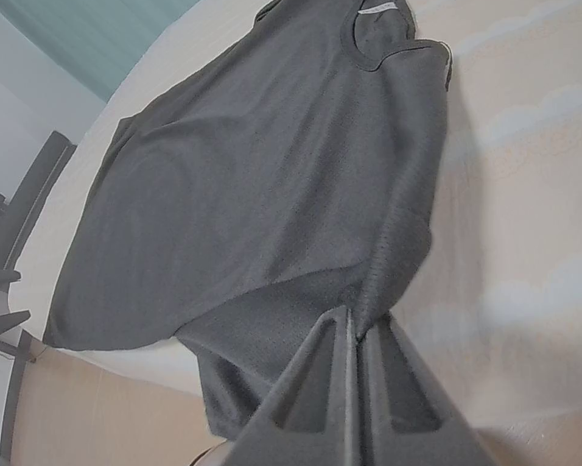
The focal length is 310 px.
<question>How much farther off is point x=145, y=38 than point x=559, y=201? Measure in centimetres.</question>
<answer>Around 174.4 centimeters.</answer>
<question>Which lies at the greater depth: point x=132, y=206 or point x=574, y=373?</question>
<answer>Point x=132, y=206.</answer>
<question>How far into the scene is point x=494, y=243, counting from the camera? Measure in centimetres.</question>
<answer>Around 11.3 centimeters.</answer>
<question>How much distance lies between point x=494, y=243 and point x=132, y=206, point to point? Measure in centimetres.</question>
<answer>Around 37.8 centimeters.</answer>
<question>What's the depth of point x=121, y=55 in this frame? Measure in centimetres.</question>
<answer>Around 200.4 centimeters.</answer>
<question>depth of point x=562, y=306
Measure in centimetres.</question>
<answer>Around 9.1 centimeters.</answer>
